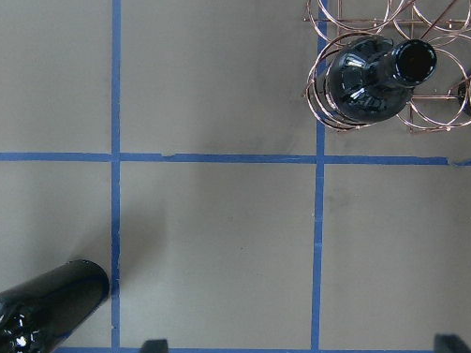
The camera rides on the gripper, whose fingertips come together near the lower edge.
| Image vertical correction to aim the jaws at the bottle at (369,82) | up |
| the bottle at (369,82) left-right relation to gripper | right |
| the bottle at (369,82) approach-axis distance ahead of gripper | 18.7 centimeters |
